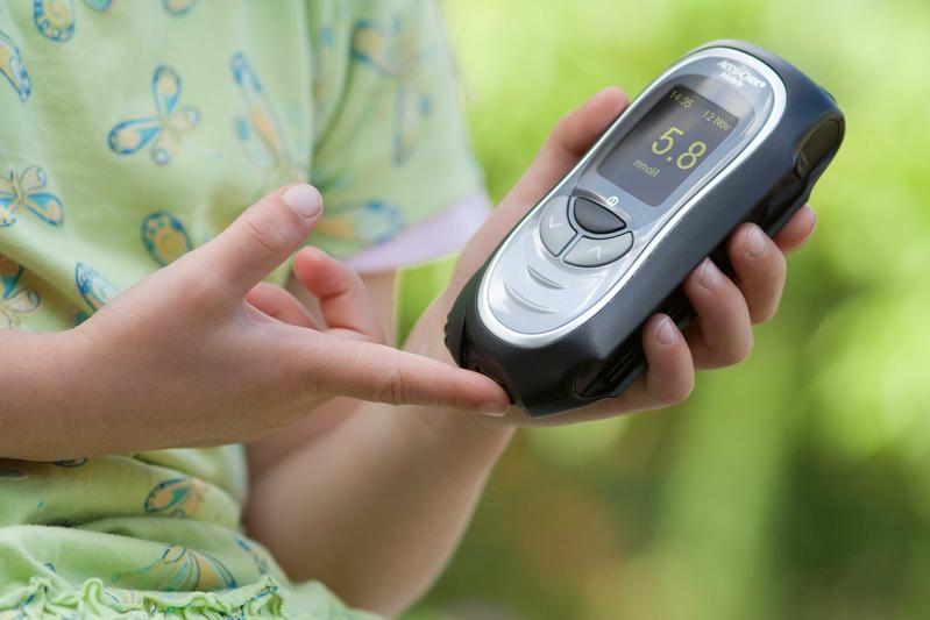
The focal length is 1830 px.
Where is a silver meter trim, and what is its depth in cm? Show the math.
Location: (661, 229)
Opposite edges: (498, 336), (768, 66)
Apparent size = √((768 - 498)² + (336 - 66)²) = 382 px
Physical size ≈ 9.5 cm
Depth = focal length × physical size / apparent size = 1830 × 9.5 / 382 = 45.5 cm
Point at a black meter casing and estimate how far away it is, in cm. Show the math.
Location: (641, 226)
Opposite edges: (484, 372), (799, 72)
Apparent size = √((799 - 484)² + (372 - 72)²) = 435 px
Physical size ≈ 10.9 cm
Depth = focal length × physical size / apparent size = 1830 × 10.9 / 435 = 45.9 cm
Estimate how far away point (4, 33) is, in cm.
47.5
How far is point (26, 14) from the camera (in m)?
0.481
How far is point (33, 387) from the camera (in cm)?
43.1
